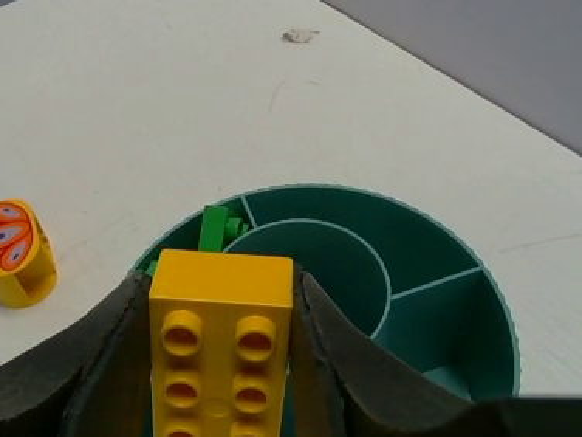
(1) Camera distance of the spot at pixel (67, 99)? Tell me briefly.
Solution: Roughly 19.3 in.
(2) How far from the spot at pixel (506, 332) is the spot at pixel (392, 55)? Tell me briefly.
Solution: Somewhere around 13.0 in.
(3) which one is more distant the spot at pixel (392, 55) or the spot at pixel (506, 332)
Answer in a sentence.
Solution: The more distant is the spot at pixel (392, 55).
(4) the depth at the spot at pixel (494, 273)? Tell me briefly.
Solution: Close to 13.6 in.
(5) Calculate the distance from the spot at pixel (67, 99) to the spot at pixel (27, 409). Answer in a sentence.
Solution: It's about 18.5 in.
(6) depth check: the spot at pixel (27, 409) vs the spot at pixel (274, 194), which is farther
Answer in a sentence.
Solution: The spot at pixel (274, 194) is more distant.
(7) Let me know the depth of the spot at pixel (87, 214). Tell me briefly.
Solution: Close to 15.6 in.
